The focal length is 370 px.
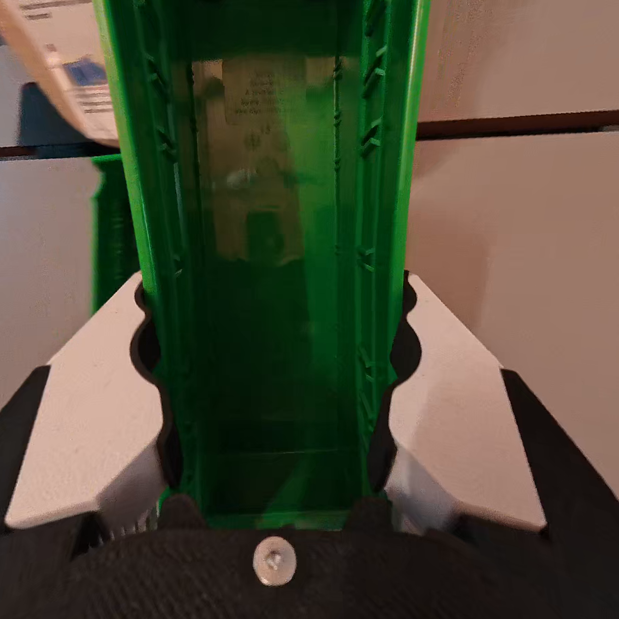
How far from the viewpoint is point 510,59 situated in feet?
1.321

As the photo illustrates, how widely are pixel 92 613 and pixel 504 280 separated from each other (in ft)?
1.403

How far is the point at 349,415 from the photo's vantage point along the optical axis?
202 millimetres

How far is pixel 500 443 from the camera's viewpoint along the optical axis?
7.4 centimetres

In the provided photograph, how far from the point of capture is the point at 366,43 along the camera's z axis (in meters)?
0.153

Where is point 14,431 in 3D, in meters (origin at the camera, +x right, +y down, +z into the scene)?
(-0.057, 0.023, 0.066)

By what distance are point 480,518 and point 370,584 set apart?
0.076 ft

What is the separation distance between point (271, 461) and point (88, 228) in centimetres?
44.4

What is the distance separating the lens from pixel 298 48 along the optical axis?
0.186 metres

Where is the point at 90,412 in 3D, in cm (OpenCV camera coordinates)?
(-4.4, 2.1, 7.1)

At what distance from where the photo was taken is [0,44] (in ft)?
4.500

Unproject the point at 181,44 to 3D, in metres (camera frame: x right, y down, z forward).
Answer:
(-0.059, -0.121, 0.162)

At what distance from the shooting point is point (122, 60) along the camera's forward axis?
107mm

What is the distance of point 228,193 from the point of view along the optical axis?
7.49 inches

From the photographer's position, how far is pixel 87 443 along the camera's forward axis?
6.6 centimetres

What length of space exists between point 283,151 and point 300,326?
94 mm
